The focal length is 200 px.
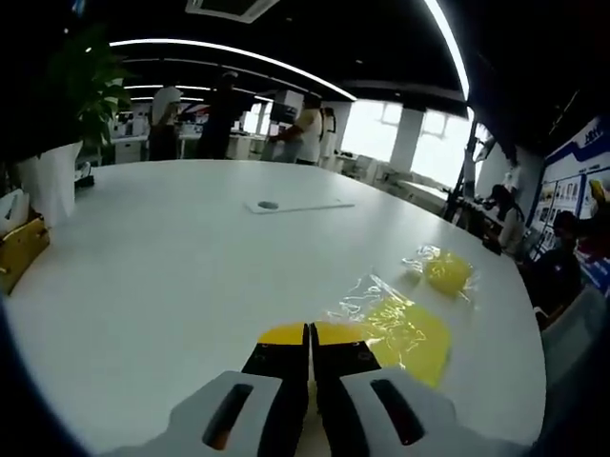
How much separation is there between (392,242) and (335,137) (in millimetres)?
3542

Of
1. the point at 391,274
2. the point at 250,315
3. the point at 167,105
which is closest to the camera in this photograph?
the point at 250,315

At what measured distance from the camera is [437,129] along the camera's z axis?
3675 mm

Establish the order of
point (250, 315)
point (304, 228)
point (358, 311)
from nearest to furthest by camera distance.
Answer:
point (250, 315) < point (358, 311) < point (304, 228)

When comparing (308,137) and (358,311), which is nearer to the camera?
(358,311)

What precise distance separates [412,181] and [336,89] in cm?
306.6

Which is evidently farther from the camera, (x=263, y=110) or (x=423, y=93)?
(x=263, y=110)

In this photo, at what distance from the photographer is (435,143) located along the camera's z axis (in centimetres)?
378.8

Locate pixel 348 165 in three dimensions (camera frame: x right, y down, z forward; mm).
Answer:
(982, -1585, 4801)

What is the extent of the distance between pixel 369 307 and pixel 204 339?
0.516 feet

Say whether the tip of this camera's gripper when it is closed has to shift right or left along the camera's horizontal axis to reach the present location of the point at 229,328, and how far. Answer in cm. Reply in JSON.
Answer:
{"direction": "left", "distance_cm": 5.9}

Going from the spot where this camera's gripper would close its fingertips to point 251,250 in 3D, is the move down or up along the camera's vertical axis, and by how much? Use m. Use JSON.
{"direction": "up", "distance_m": 0.023}

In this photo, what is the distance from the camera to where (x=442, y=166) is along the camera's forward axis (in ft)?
12.326

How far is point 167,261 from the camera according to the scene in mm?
178

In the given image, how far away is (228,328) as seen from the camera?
134 mm

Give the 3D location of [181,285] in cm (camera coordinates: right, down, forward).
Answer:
(-12.0, 5.3, 15.7)

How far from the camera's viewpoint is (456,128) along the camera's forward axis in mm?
3315

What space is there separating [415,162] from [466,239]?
452.2 centimetres

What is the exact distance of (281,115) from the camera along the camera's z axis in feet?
10.590

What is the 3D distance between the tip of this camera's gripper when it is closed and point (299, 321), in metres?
0.046

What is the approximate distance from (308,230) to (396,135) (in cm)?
524.7

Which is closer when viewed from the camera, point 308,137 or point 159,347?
point 159,347

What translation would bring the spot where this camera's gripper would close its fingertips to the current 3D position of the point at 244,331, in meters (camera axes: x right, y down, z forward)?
(-0.047, 0.029, 0.011)

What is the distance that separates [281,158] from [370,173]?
321.9 cm

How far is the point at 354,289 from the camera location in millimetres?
214

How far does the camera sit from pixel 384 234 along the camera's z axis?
392mm

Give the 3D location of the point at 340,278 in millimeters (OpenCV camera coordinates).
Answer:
(37, 59, 230)
